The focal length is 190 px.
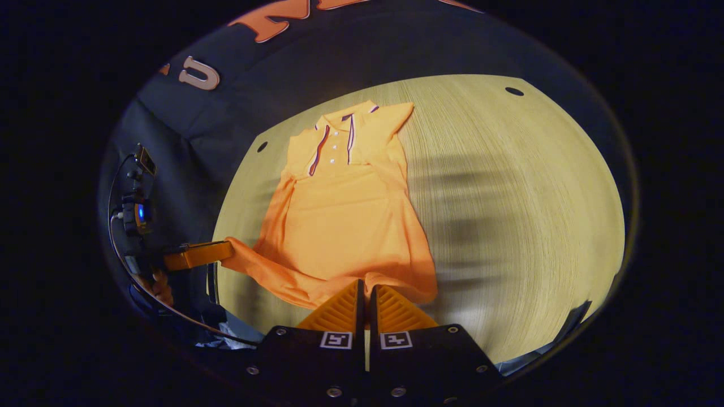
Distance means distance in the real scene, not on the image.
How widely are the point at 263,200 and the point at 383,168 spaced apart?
0.28m

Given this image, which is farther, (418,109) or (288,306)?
(418,109)

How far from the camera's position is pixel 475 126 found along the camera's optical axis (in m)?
0.24

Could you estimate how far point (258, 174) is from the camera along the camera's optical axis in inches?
17.67

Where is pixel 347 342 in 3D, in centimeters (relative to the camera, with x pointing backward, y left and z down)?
(-5.9, 0.7, 6.8)

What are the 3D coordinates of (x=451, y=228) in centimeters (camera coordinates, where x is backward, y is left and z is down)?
(-19.3, -10.3, 2.7)

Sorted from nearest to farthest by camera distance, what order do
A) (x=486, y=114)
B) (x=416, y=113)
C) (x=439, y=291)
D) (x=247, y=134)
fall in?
(x=439, y=291), (x=486, y=114), (x=416, y=113), (x=247, y=134)

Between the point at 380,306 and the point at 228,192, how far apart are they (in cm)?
64.0

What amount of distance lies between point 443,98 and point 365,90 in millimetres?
265

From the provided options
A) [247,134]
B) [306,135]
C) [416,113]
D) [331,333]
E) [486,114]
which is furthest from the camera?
[247,134]

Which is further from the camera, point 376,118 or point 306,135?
point 306,135

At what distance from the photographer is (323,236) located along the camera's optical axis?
259mm

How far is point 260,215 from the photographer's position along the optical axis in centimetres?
35.3

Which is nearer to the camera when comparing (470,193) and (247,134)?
(470,193)

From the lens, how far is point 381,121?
0.32 m

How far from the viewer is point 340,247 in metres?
0.24

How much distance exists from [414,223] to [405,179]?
74 mm

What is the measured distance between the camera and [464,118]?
0.26 m

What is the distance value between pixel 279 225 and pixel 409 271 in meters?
0.23

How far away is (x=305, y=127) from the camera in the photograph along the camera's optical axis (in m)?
0.47

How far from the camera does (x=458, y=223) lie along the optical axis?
192 mm

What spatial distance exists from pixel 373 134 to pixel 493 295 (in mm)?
335

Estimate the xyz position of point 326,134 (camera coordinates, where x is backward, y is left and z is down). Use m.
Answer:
(-0.371, 0.081, -0.187)
